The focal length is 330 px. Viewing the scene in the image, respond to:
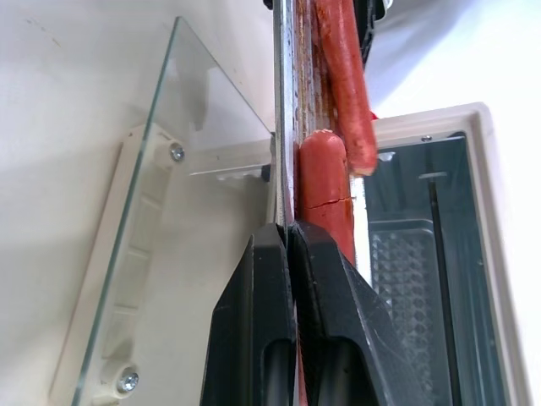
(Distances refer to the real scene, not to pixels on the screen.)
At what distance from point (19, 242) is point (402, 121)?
265 mm

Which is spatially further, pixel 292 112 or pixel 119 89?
pixel 119 89

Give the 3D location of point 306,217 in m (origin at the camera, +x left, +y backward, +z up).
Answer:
(-0.013, -0.106, -0.005)

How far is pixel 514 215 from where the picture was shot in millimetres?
205

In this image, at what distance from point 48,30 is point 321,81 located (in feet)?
0.47

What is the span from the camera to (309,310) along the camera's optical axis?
6.3 centimetres

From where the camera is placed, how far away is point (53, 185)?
164 mm

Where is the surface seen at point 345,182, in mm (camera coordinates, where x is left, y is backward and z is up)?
(-26, -108, 7)

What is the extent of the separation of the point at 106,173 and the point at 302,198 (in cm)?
13.6

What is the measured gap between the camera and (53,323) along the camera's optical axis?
156 mm

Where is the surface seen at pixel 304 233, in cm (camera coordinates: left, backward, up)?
(-1.0, -8.2, -0.7)

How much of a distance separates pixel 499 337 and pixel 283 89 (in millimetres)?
194

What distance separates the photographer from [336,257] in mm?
71

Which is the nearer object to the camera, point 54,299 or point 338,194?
point 338,194

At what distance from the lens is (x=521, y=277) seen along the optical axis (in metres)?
0.20

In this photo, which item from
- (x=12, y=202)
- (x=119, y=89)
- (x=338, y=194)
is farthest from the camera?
(x=119, y=89)

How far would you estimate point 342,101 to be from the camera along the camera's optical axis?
13.5 centimetres

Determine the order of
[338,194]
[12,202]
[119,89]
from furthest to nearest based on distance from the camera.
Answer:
[119,89] → [12,202] → [338,194]

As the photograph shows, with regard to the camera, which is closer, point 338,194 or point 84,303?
point 338,194

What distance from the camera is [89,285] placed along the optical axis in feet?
0.56

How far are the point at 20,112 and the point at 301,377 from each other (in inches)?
6.56

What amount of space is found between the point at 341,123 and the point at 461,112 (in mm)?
156

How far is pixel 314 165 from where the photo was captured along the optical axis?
0.11 metres
